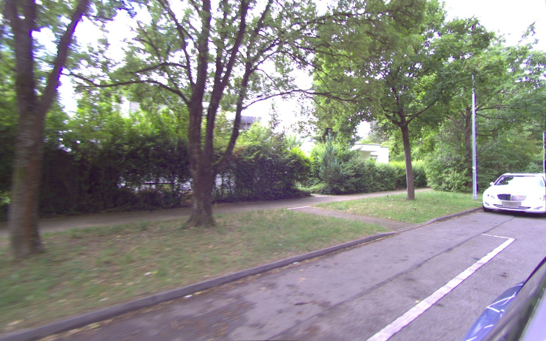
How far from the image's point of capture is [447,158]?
1793cm

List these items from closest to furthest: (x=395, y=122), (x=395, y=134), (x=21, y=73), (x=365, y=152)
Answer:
(x=21, y=73) < (x=395, y=122) < (x=395, y=134) < (x=365, y=152)

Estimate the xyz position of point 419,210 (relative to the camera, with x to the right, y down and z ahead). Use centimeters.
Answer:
(496, 138, 934)

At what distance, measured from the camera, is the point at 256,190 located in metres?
12.9

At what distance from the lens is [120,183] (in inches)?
412

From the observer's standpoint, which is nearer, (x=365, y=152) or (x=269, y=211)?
(x=269, y=211)

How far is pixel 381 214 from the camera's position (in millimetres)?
9124

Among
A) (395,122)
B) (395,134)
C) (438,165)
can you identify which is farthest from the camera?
(438,165)

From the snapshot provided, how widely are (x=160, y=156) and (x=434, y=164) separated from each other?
54.8ft

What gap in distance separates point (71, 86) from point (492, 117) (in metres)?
24.9

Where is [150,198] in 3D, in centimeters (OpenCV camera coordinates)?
(-449, 114, 1064)

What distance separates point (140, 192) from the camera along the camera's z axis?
10.5 meters

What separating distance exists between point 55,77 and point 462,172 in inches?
772

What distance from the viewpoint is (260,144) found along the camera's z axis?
41.8 ft

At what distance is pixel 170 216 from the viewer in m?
8.45

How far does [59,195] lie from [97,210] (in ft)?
4.03

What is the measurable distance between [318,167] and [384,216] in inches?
403

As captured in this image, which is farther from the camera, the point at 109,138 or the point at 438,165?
the point at 438,165

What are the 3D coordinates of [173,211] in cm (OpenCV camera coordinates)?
(-320, 143, 948)

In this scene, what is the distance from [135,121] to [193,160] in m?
5.00

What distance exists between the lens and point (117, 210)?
917 centimetres

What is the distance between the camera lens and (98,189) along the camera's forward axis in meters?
9.80

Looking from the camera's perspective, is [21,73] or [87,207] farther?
[87,207]
